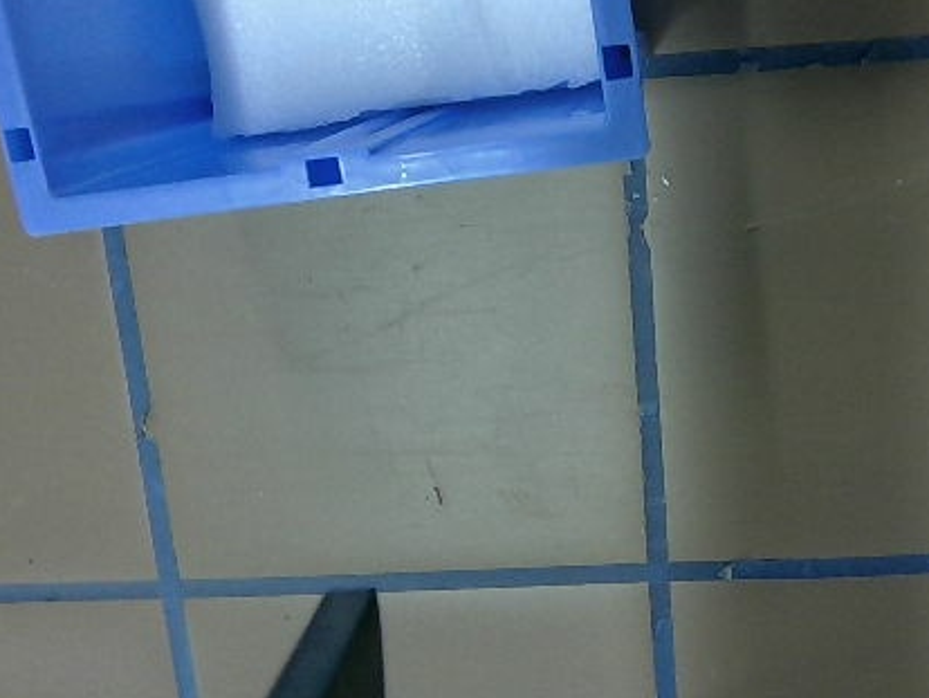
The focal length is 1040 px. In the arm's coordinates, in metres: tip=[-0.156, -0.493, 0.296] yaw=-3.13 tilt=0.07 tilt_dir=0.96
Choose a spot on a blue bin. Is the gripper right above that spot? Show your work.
Blue bin: at (88, 30)
Going straight down, the gripper lands at: (670, 248)
Offset right in the picture ≈ -0.202 m
Offset up in the picture ≈ 0.097 m
Picture right, in the arm's axes = (cos(yaw), sin(yaw)) = (cos(-3.13), sin(-3.13)) = (-1.000, -0.012)
Picture up, in the arm's axes = (-sin(yaw), cos(yaw)) = (0.012, -1.000)
Move = offset right × picture right + offset up × picture up = -0.202 × (-1.000, -0.012) + 0.097 × (0.012, -1.000) = (0.203, -0.095) m
Goal = tip + move = (-0.156, -0.493) + (0.203, -0.095) = (0.047, -0.588) m
Length of the move = √(0.203² + (-0.095)²) = 0.224 m
Lined up (within 0.02 m)? 0.224 ≥ 0.02, so no
